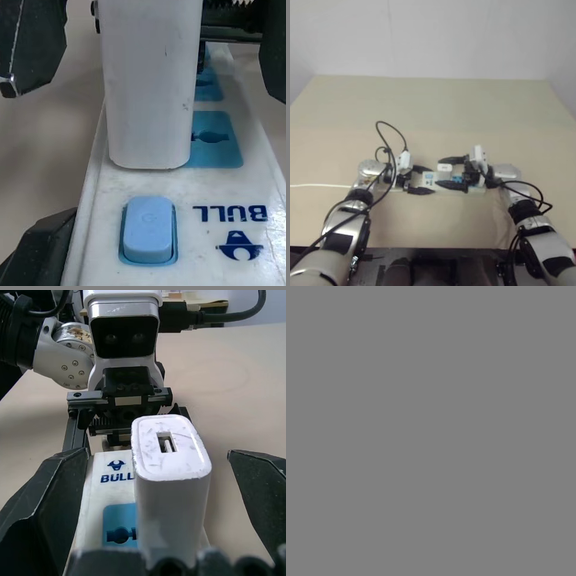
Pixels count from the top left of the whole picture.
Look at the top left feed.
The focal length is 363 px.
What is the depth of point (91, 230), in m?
0.09
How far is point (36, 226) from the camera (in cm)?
8.5
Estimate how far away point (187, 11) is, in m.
0.08
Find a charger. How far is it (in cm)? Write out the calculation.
Location: (150, 69)
Endpoints: (103, 70), (196, 70)
Apparent size = 196 - 103 = 93 px
Actual size ≈ 2.2 cm
Distance = focal length * actual size / apparent size = 363 * 2.2 / 93 = 8.6 cm
